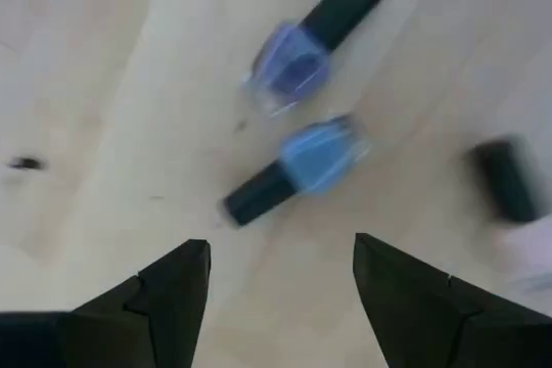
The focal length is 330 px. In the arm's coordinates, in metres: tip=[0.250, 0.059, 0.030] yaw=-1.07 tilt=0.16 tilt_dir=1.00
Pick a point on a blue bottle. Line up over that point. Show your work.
Blue bottle: at (303, 171)
Spot straight below the gripper: (278, 209)
Gap right in the picture ≈ 0.010 m
Gap up in the picture ≈ 0.020 m
Picture right, in the arm's axes = (cos(yaw), sin(yaw)) = (cos(-1.07), sin(-1.07)) = (0.480, -0.877)
Picture up, in the arm's axes = (-sin(yaw), cos(yaw)) = (0.877, 0.480)
Move = gap right · picture right + gap up · picture up = 0.010 · (0.480, -0.877) + 0.020 · (0.877, 0.480) = (0.022, 0.001) m
Goal = tip + move = (0.250, 0.059) + (0.022, 0.001) = (0.272, 0.060) m
Length of the move = √(0.022² + 0.001²) = 0.022 m
Already lined up (within 0.02 m)? 0.022 ≥ 0.02, so no
